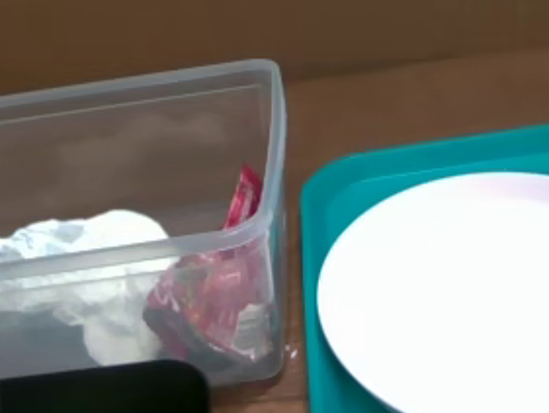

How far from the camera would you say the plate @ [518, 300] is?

Somewhere near 0.318 meters.

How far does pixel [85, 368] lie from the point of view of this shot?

It's about 0.275 meters away.

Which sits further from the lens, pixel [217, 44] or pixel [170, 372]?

Pixel [217, 44] is further away.

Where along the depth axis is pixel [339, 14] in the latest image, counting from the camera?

Close to 0.576 meters.

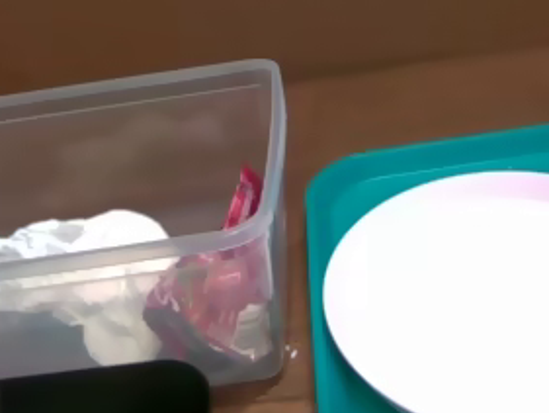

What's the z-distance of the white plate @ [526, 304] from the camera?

Close to 0.314 meters.

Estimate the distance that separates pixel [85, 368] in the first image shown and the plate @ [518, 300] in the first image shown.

Around 0.208 meters.

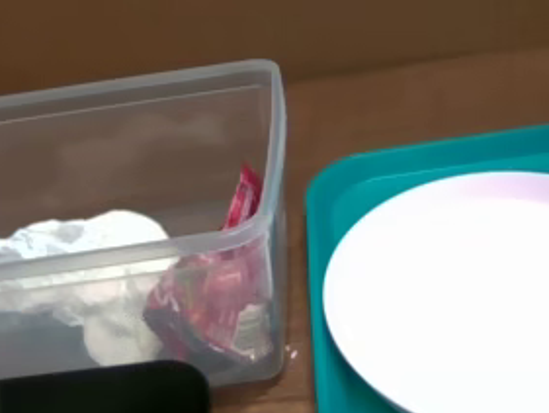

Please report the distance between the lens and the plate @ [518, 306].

The depth is 0.315 meters.

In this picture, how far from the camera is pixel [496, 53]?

That's 0.583 meters.

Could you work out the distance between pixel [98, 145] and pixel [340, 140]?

Roughly 0.185 meters in a straight line.

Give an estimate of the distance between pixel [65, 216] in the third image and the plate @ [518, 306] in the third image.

Around 0.308 meters, point to point.

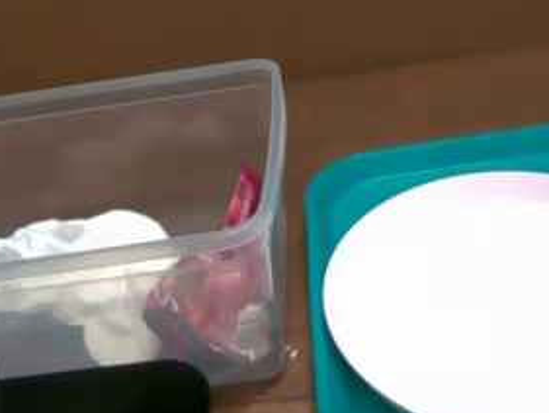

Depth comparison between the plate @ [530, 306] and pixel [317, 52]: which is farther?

Pixel [317, 52] is further away.

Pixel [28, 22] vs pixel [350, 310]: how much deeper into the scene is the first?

Pixel [28, 22] sits 0.289 meters further back.

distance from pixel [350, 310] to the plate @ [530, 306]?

Roughly 0.089 meters.

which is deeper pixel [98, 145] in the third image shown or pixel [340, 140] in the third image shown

Pixel [340, 140] in the third image shown, by depth.

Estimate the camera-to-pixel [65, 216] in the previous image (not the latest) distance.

About 0.458 meters.

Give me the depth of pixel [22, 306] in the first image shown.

I'd say 0.273 meters.

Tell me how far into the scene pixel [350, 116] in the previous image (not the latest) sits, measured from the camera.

Estimated at 0.532 meters.

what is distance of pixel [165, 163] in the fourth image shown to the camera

Close to 0.432 meters.

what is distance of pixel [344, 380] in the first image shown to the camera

It's about 0.300 meters away.

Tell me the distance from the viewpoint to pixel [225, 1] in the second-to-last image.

Roughly 0.577 meters.

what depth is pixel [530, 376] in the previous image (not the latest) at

0.280 meters from the camera.

